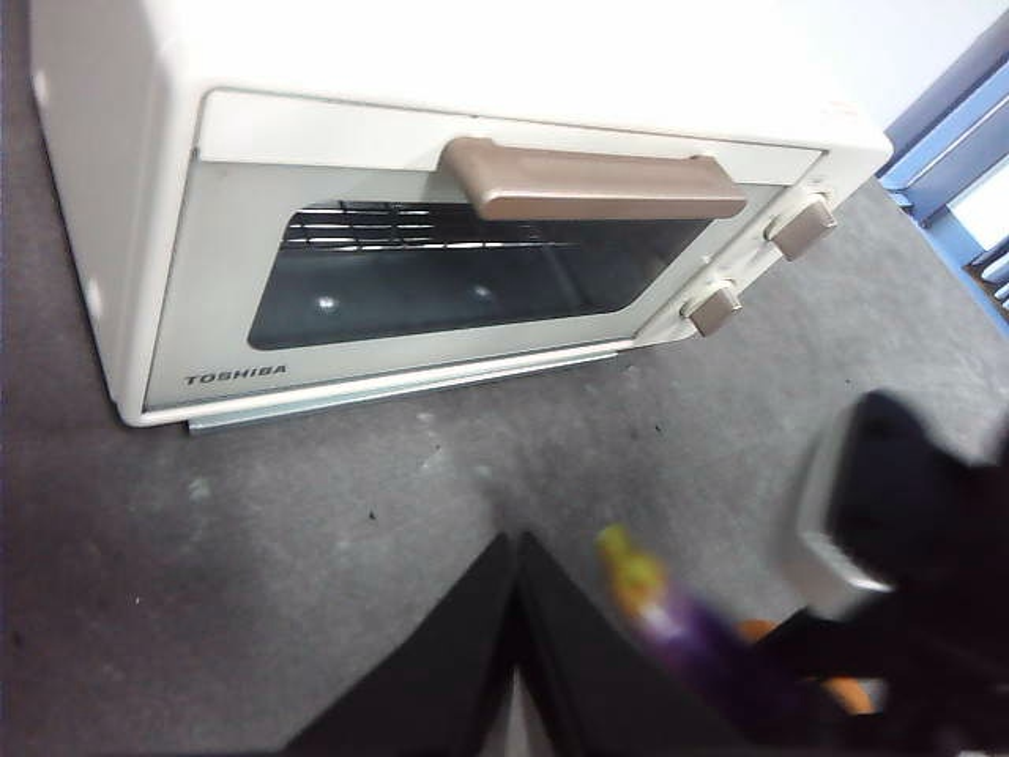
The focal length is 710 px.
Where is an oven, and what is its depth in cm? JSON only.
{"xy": [158, 190], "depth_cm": 20.5}
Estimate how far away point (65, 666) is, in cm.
26.5
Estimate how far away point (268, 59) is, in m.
0.18
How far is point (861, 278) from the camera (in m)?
0.78
